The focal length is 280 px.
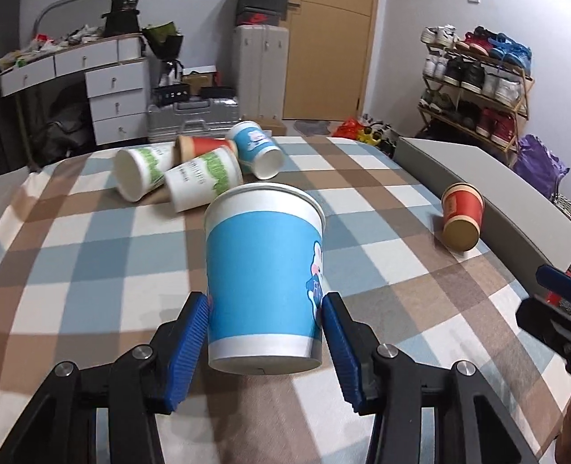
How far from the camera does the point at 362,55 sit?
1.965 m

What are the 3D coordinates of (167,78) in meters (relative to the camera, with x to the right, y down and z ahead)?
(-0.605, -0.810, 1.201)

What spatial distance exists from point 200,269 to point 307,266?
0.540 ft

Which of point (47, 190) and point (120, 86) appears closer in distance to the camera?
point (47, 190)

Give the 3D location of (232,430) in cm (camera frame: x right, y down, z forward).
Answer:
(-3.2, 13.2, 14.7)

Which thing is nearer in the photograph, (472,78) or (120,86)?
(472,78)

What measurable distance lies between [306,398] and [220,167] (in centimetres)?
25.6

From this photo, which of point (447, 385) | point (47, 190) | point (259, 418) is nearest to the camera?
point (447, 385)

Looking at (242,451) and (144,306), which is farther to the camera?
(144,306)

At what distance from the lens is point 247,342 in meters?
0.099

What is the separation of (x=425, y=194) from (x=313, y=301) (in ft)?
1.392

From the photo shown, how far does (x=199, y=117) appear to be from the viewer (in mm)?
1242

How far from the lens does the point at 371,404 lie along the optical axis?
64 millimetres

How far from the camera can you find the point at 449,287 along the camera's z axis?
0.901 feet

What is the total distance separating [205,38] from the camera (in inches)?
60.50

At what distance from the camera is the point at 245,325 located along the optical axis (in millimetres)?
103

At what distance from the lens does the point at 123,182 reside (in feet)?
1.069

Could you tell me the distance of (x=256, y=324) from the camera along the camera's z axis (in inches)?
4.05

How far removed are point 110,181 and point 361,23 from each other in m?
2.360

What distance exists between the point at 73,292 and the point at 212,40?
1.983 meters

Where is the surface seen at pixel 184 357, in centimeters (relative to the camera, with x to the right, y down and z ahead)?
(-3.2, 4.1, 8.0)

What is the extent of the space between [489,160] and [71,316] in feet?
2.836

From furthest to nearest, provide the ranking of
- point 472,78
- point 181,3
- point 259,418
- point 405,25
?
point 405,25, point 181,3, point 472,78, point 259,418
